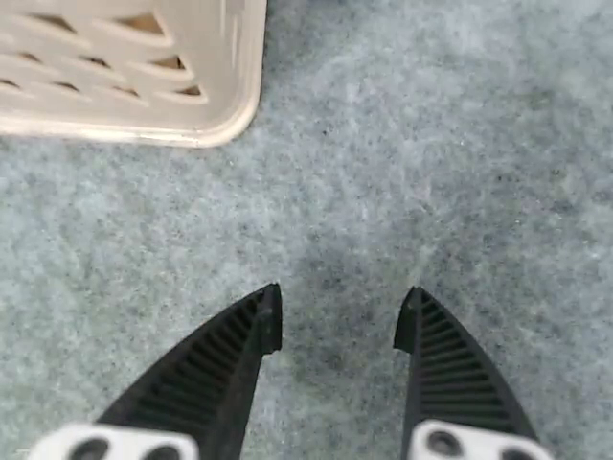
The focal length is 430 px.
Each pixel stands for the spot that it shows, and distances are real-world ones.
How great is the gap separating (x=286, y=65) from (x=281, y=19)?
0.66 inches

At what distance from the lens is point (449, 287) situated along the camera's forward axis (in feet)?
0.45

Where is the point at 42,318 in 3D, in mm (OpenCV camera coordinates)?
(-86, 30, 145)

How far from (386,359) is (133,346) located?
0.08m

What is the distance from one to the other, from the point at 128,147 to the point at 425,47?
10.6 cm

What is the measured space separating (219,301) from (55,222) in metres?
0.06

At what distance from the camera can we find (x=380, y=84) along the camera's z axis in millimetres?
145

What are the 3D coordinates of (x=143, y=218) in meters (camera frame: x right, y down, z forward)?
(-0.054, -0.003, 0.147)

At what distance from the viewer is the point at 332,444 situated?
0.14 meters

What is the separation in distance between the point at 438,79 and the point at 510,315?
3.14 inches

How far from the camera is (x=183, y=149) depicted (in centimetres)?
14.8

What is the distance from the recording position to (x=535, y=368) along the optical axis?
13.5cm

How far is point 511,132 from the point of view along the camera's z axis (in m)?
0.14

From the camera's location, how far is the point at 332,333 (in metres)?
0.14

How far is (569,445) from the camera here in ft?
0.44

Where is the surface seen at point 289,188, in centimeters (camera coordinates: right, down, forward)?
(-0.4, -1.3, 14.4)

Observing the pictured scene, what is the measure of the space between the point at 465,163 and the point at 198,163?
0.290ft

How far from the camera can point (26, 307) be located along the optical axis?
0.14 meters
